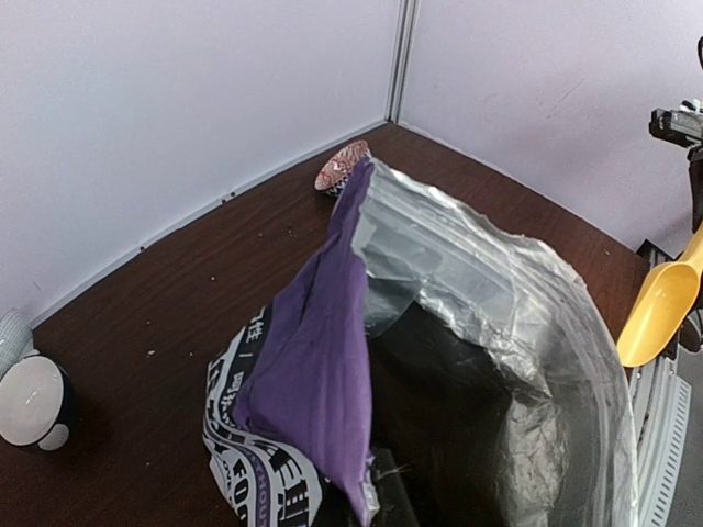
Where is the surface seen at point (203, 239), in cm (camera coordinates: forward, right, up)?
(54.5, -24.8, 5.5)

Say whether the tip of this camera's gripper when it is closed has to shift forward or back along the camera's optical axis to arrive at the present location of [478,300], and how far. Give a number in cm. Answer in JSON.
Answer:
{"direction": "forward", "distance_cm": 6.6}

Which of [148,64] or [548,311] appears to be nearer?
[548,311]

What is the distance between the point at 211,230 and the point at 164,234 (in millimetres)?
86

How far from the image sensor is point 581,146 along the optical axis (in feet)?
2.164

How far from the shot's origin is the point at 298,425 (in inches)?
3.48

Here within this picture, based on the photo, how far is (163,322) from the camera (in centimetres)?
43.7

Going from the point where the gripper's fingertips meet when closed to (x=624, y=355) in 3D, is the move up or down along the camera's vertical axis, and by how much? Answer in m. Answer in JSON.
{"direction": "down", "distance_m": 0.026}

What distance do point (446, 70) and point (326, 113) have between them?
1.003 ft

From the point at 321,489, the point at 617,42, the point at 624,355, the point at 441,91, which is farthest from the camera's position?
the point at 441,91

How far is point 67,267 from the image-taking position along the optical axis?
44.1 cm

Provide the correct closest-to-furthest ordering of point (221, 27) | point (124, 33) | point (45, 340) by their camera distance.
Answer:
point (124, 33)
point (45, 340)
point (221, 27)

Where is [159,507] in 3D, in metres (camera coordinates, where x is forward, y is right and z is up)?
(0.286, -0.205, -0.236)

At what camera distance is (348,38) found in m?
0.656

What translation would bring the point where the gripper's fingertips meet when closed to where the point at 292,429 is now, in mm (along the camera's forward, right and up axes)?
(-3, -19, 13)

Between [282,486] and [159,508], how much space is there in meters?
0.328

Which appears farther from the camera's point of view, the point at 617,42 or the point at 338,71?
the point at 338,71

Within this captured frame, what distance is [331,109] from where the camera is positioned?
0.743 meters

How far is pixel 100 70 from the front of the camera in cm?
34.3

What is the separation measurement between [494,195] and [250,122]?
48.8 cm

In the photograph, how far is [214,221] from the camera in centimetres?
57.8

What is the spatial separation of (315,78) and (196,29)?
28.6 centimetres

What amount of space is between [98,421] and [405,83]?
36.91 inches

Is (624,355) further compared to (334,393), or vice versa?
(624,355)

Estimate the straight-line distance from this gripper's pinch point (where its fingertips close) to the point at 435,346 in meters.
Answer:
0.086

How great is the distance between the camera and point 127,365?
388 millimetres

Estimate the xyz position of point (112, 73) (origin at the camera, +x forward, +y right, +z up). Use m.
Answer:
(0.359, -0.325, 0.264)
